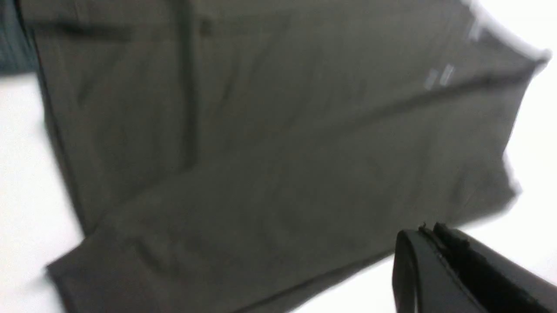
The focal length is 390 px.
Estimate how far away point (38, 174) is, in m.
0.325
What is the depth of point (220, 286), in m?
0.311
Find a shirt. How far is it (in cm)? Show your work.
Location: (261, 151)
Edge pixels: (57, 156), (504, 156)
Size in pixels = 504 - 57 = 447 px
Actual size ≈ 46.6 cm
Distance from the camera = focal length · actual size / size in pixels = 390 · 46.6 / 447 = 40.7 cm
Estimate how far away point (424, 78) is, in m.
0.506
